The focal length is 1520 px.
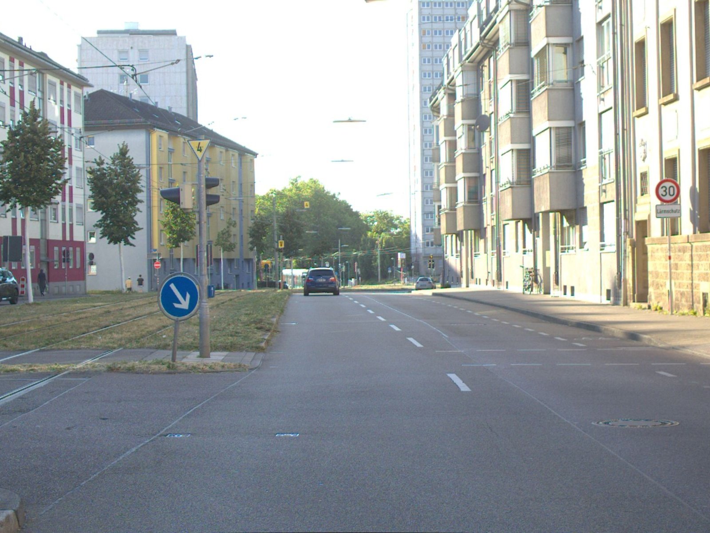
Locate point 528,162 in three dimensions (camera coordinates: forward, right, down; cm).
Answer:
(6007, 684, -405)

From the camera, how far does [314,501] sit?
9.55 metres

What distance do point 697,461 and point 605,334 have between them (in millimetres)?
20665

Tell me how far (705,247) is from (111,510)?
28.0 m

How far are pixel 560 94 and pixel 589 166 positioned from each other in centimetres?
255

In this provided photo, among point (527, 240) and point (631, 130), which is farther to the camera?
point (527, 240)

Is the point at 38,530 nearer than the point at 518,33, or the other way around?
the point at 38,530

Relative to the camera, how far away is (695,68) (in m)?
36.3

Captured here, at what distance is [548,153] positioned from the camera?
195 ft

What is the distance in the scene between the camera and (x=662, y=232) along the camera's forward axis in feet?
131

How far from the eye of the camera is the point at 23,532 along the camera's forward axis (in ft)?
27.1

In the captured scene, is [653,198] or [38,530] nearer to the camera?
[38,530]

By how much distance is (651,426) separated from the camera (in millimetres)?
13750

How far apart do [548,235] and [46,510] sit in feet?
168

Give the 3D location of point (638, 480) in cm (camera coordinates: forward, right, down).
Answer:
(1050, 195, 146)

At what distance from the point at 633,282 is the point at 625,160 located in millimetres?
3734

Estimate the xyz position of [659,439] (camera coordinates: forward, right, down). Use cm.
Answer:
(1273, 254, 144)

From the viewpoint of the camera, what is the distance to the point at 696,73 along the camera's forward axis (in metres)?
36.2

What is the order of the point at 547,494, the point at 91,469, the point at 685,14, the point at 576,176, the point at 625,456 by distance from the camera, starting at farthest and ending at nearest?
1. the point at 576,176
2. the point at 685,14
3. the point at 625,456
4. the point at 91,469
5. the point at 547,494

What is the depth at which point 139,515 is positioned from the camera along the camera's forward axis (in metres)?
9.04

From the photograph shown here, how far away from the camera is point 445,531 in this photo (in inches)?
336

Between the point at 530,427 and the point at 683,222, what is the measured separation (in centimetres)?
2547

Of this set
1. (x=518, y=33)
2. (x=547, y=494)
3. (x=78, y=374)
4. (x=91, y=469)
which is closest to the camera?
(x=547, y=494)
